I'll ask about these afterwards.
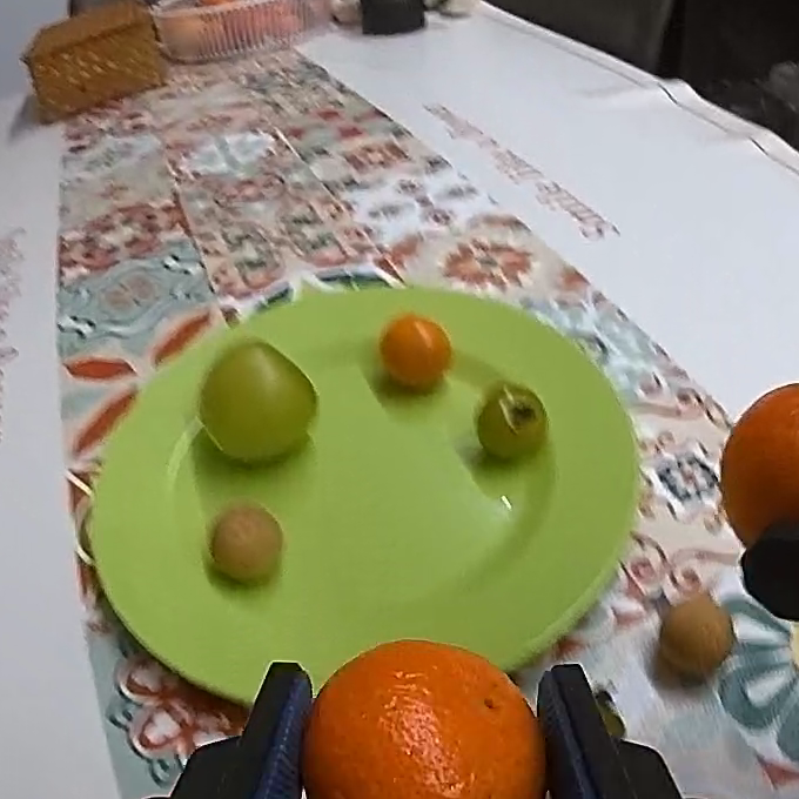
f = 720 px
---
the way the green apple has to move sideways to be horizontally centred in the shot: right.
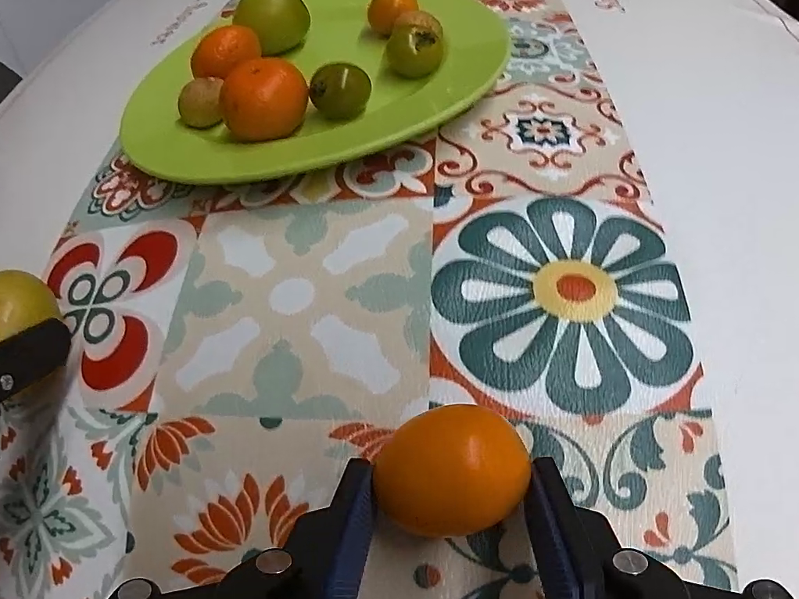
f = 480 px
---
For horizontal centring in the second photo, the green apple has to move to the right.
